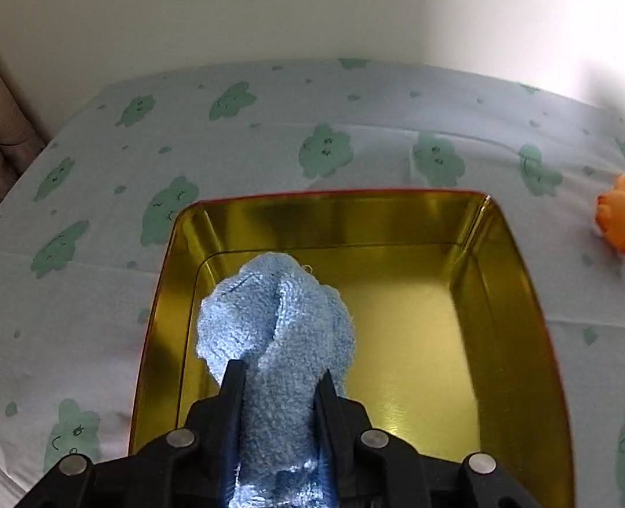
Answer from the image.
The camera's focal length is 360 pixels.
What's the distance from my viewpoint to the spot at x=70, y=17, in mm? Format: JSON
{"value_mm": 339}
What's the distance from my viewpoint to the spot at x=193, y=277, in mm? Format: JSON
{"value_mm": 189}
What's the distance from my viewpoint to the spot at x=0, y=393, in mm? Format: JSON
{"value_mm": 162}
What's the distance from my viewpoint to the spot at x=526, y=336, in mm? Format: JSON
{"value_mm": 146}
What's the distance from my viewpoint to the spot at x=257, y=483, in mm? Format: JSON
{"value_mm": 92}
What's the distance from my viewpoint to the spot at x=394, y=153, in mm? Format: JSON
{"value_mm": 276}
